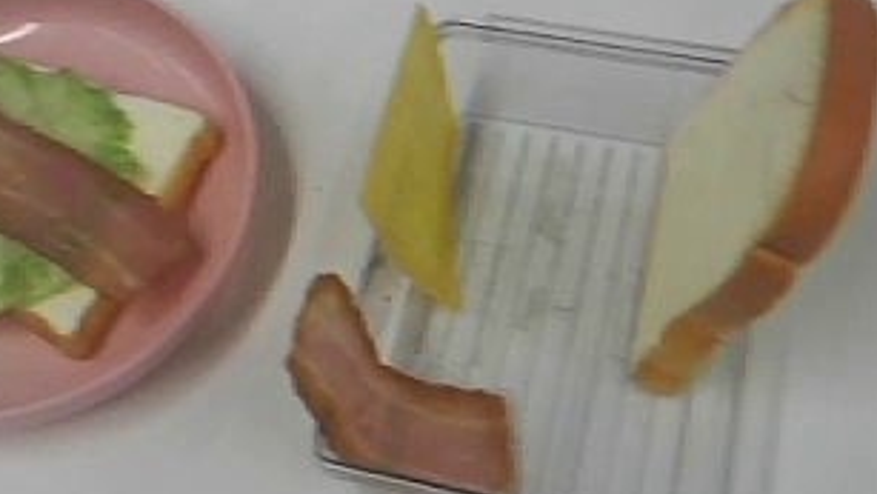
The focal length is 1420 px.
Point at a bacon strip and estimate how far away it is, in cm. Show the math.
Location: (1, 172)
Opposite edges: (15, 239), (67, 150)
Apparent size = sqrt((67 - 15)^2 + (239 - 150)^2) = 103 px
Real size: about 4.0 cm
Distance = focal length * real size / apparent size = 1420 * 4.0 / 103 = 55.1 cm
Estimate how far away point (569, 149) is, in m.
0.565
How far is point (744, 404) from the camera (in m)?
0.506
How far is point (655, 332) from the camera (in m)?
0.492
